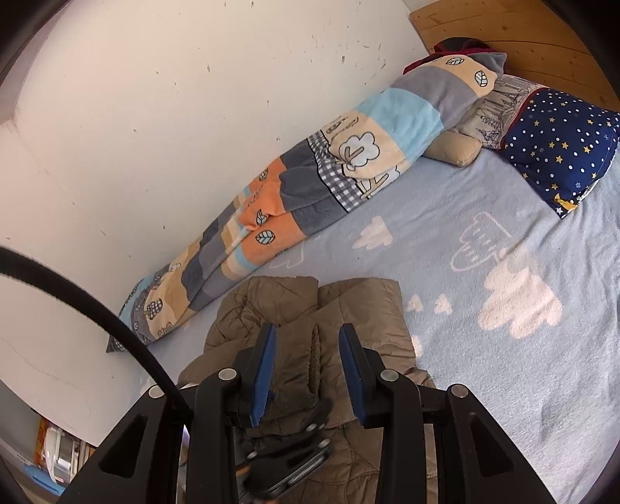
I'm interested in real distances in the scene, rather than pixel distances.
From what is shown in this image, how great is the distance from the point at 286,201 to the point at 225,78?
64.4 cm

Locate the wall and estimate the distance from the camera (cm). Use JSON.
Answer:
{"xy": [155, 116], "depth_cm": 71.8}

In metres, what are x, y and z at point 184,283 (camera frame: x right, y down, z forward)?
(-0.413, 0.054, 0.734)

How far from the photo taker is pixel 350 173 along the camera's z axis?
50.0 cm

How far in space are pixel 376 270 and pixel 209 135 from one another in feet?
2.853

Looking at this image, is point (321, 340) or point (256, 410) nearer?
point (256, 410)

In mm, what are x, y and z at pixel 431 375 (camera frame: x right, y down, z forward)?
(154, 133, 243)

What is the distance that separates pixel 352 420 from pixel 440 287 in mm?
220

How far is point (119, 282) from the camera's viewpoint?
1.027m

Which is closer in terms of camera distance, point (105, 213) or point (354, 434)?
point (354, 434)

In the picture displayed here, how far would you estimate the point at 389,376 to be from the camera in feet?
0.244

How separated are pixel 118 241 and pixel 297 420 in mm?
1412

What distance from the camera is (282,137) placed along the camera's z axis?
874 millimetres

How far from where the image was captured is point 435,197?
42.8 cm

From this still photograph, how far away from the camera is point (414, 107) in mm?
388

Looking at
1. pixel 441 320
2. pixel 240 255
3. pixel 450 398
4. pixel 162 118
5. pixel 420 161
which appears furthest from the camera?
pixel 162 118

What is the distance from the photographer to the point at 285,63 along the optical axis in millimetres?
668

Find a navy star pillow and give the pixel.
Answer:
(558, 151)

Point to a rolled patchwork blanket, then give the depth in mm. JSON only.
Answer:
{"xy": [348, 170], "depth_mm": 501}

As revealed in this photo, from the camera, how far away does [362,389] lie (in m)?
0.072
